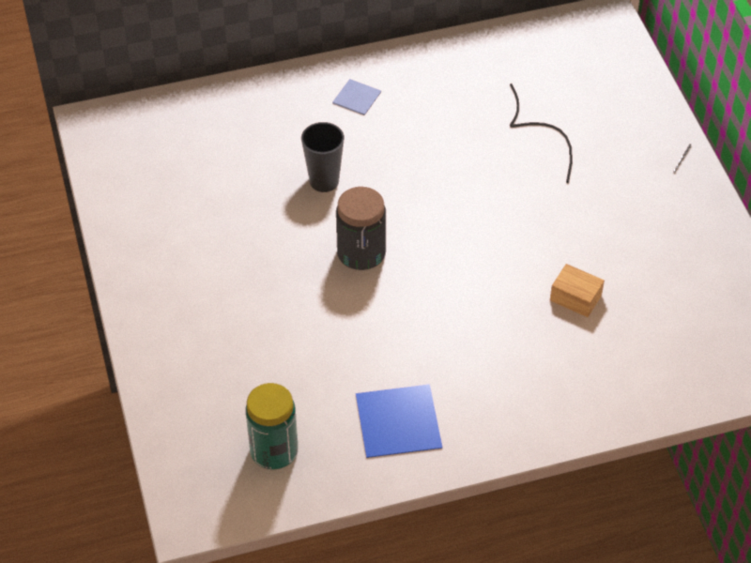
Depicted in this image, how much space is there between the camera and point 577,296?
2440 mm

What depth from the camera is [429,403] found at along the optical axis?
2.366 meters

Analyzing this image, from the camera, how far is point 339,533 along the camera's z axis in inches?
127.01

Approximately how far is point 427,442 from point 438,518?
0.952 m

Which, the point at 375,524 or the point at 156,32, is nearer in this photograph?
the point at 156,32

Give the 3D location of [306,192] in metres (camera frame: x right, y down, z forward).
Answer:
(-0.109, -0.140, 2.615)

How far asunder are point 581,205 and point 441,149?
9.69 inches

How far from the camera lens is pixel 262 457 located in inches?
89.58

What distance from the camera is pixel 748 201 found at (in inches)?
105.03

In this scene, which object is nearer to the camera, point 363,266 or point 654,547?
point 363,266

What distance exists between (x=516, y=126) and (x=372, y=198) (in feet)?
1.195

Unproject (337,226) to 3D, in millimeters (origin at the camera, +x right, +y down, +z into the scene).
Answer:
(-57, -82, 2468)

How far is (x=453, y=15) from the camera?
2858mm

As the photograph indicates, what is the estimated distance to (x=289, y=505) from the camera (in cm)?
226.7

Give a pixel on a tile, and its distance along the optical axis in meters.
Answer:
[357, 97], 2.737 meters

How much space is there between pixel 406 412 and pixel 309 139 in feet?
1.596

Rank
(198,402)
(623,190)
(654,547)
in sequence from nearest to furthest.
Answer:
(198,402)
(623,190)
(654,547)

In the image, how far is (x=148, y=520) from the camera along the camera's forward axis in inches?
88.73
